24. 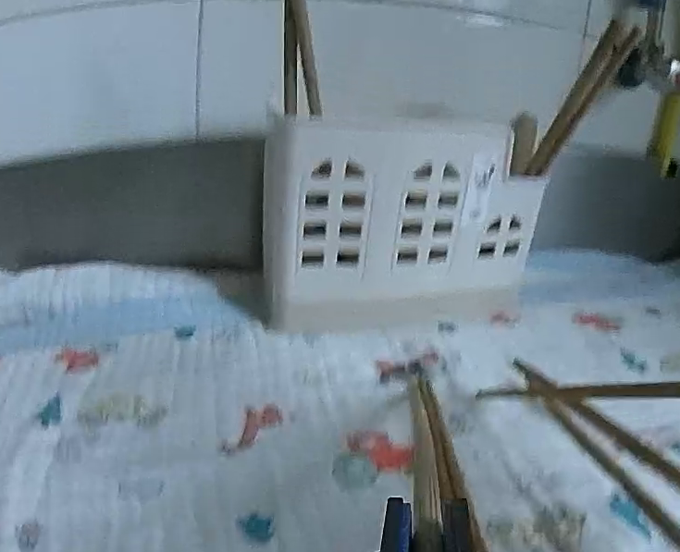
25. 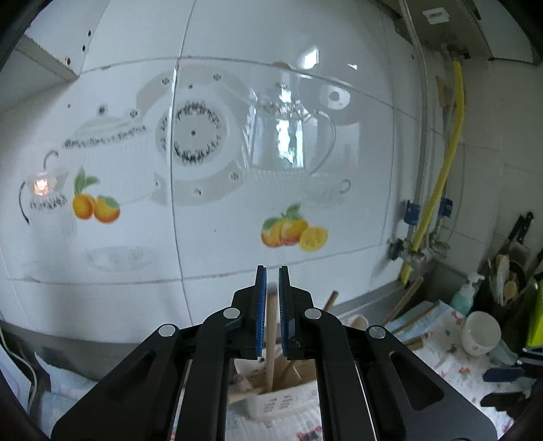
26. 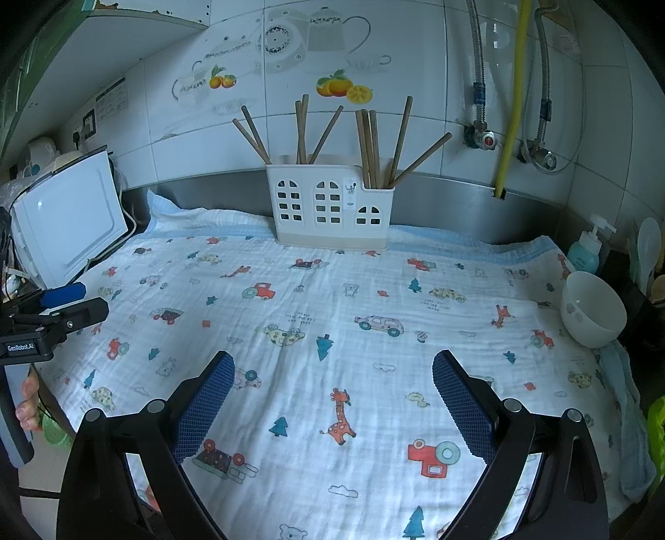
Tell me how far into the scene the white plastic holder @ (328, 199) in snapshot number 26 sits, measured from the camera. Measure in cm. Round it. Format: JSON {"estimate_cm": 36}
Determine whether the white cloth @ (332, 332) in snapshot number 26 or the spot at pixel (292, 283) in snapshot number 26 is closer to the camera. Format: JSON {"estimate": "white cloth @ (332, 332) in snapshot number 26"}
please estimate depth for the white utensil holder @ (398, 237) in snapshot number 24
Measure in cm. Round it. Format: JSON {"estimate_cm": 36}
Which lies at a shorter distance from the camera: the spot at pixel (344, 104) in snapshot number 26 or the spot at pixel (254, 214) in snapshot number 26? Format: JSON {"estimate": "spot at pixel (344, 104) in snapshot number 26"}
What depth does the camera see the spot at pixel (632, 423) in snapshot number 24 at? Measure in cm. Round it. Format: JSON {"estimate_cm": 30}
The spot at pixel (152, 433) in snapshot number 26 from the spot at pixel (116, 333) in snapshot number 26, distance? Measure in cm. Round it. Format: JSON {"estimate_cm": 33}
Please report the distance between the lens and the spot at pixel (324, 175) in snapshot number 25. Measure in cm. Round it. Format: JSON {"estimate_cm": 26}
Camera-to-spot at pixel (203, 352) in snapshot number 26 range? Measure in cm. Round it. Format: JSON {"estimate_cm": 25}
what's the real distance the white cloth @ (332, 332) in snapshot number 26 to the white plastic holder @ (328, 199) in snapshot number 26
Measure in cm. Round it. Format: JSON {"estimate_cm": 20}
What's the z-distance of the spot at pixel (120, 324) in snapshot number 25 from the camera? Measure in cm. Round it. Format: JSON {"estimate_cm": 20}
